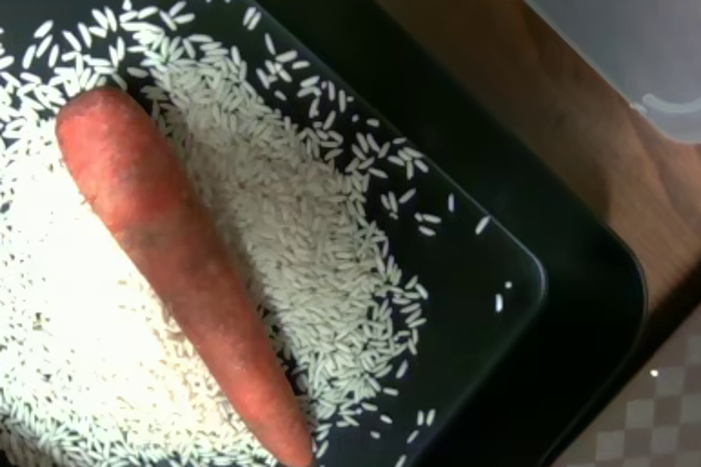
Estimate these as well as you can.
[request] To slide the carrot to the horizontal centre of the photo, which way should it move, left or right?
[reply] Right
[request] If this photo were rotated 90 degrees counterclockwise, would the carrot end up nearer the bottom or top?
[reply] Bottom
